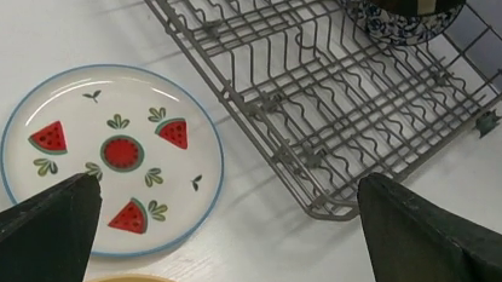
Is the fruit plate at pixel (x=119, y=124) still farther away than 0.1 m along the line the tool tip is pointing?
yes
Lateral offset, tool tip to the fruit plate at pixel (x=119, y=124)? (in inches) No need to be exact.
The left-right offset of the fruit plate at pixel (x=119, y=124) with respect to the end effector is 5 in to the left.
